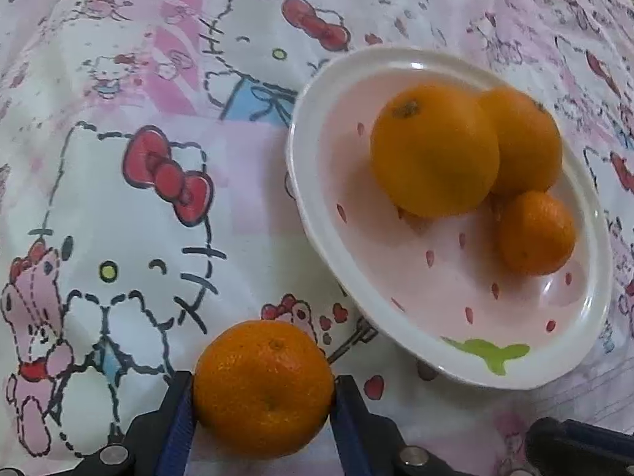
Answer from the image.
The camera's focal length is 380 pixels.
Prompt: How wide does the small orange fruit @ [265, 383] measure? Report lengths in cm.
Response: 4

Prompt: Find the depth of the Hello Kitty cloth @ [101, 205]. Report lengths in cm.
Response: 14

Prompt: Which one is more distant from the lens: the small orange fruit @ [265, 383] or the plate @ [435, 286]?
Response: plate

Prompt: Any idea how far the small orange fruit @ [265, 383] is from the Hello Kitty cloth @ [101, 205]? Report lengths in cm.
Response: 9

